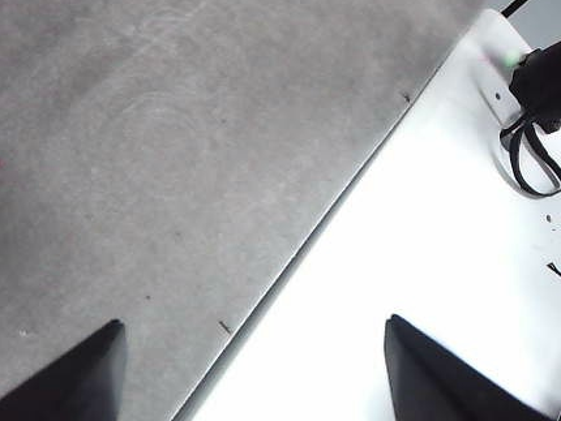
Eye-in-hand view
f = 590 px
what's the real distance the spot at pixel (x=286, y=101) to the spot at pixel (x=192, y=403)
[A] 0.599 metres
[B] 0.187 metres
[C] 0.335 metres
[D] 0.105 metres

[B] 0.187 metres

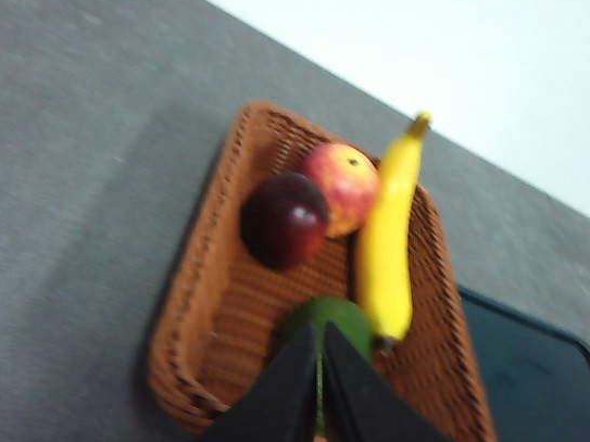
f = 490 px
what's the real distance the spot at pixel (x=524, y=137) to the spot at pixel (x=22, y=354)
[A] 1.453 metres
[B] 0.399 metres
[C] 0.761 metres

[C] 0.761 metres

